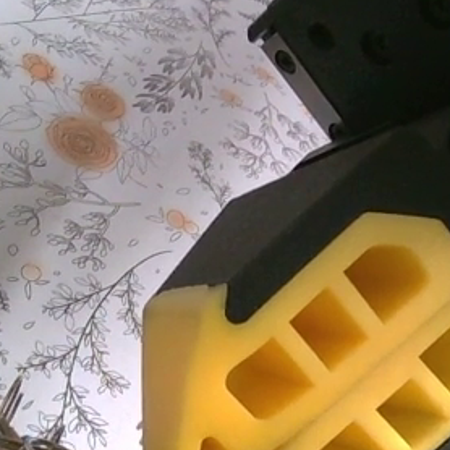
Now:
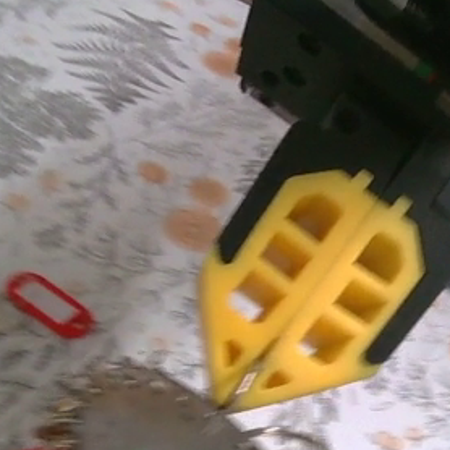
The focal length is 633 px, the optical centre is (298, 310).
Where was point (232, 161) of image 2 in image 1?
[134, 71]
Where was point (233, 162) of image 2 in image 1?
[135, 74]
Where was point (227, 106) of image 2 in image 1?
[131, 5]
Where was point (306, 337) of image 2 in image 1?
moved
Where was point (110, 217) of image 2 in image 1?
out of view
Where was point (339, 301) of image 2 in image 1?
moved
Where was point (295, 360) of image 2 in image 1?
moved
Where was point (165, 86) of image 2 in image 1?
out of view
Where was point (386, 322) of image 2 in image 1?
moved
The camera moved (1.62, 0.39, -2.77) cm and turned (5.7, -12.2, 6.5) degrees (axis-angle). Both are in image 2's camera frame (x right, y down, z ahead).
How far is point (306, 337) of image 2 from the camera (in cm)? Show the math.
In image 1: it moved, so can't triangulate
Depth ≈ 15.7 cm
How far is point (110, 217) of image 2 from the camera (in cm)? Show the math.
In image 1: out of view, so can't triangulate
Depth ≈ 38.4 cm
